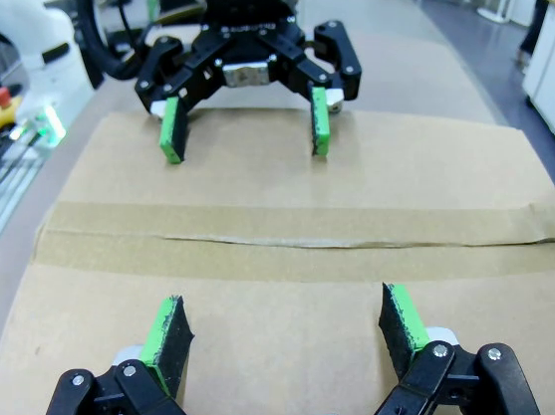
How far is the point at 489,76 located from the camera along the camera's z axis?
2316 mm

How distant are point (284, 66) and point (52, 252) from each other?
184mm

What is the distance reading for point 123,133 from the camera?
0.240 m

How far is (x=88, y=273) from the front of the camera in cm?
16.4

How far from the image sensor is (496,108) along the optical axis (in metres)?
2.008

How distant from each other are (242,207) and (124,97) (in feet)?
1.230

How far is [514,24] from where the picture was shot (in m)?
3.458

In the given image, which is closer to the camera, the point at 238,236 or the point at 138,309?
the point at 138,309

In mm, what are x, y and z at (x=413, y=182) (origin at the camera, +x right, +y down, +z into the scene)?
(83, -15, 212)

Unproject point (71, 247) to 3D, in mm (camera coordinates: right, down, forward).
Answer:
(-112, 21, 175)

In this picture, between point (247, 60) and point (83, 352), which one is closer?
point (83, 352)

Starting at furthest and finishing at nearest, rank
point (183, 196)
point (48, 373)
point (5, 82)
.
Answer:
point (5, 82) > point (183, 196) > point (48, 373)

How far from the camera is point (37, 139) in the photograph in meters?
0.564

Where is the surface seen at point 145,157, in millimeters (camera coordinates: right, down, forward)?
(-85, -33, 223)

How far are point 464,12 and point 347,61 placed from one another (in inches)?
173.41

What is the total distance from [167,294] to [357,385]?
0.091 meters

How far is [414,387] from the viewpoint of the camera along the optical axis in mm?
77

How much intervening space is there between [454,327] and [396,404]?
0.090m

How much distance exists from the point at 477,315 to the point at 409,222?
6.5cm

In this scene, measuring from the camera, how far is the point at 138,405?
75mm

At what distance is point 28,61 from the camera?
0.478 metres

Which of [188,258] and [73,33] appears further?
[73,33]

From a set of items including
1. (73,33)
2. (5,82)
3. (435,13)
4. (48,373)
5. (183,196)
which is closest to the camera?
(48,373)
